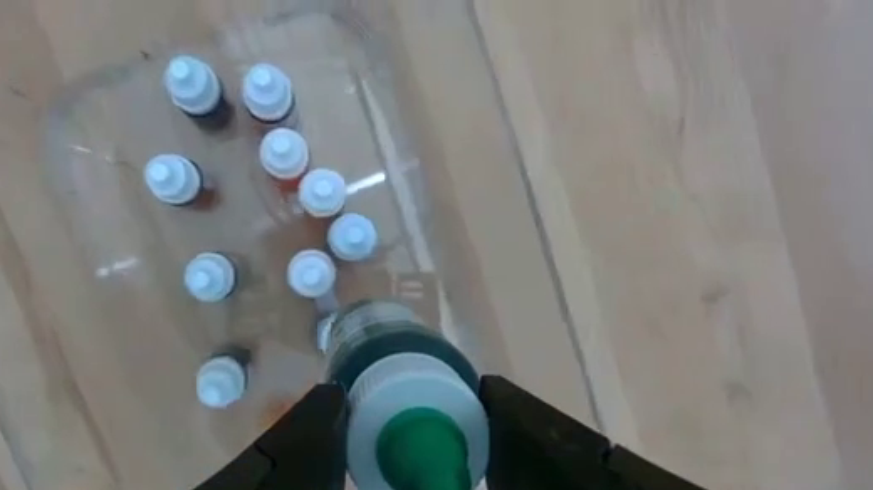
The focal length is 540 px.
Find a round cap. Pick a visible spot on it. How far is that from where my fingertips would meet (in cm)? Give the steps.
Where the fingertips would meet: at (413, 396), depth ≈ 10.9 cm
Round cap: at (311, 269), depth ≈ 22.3 cm
Forward = object depth - fingertip depth = 22.3 - 10.9 = 11.4 cm
Right of the fingertips ≈ -3.1 cm
Down from the fingertips ≈ -3.3 cm
Straight-line distance = √(forward² + right² + down²) = √(11.4² + (-3.1)² + (-3.3)²) = 12.3 cm
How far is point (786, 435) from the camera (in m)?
0.284
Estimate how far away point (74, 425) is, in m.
0.250
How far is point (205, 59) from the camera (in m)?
0.238
